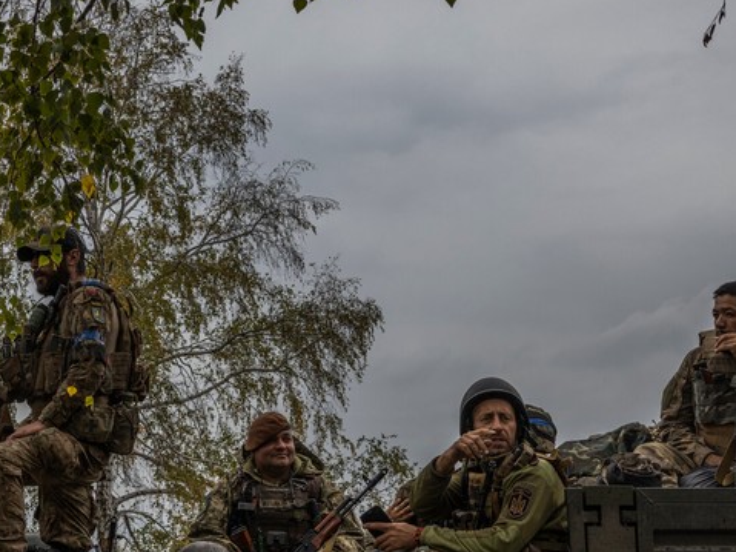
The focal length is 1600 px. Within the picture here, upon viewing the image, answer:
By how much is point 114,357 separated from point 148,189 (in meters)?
14.8

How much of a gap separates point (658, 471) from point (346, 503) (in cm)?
125

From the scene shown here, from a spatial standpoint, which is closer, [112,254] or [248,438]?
[248,438]

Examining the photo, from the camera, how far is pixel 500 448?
5.48m

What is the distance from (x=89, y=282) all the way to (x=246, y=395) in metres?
15.0

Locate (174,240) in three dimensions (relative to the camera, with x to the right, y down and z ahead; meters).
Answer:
(-2.67, -0.49, 21.97)

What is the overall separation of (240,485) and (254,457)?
134 mm

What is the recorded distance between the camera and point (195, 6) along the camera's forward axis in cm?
581

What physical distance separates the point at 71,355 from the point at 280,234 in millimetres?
15847

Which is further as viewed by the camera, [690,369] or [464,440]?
[690,369]

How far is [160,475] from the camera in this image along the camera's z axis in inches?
836

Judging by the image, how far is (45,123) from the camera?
5.86m

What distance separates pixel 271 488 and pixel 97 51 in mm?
2026

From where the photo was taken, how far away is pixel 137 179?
5.80 meters

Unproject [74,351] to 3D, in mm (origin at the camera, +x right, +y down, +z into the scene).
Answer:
(-1184, 304, 6410)

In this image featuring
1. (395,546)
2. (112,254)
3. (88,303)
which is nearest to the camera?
(395,546)

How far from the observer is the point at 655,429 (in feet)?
24.6

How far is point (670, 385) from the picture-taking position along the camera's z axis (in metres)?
7.55

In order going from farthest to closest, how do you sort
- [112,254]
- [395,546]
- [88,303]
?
[112,254] → [88,303] → [395,546]

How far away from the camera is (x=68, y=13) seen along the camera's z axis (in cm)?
560

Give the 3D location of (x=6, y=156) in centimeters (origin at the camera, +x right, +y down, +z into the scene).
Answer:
(-137, -46, 604)

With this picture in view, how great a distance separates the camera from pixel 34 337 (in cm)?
675
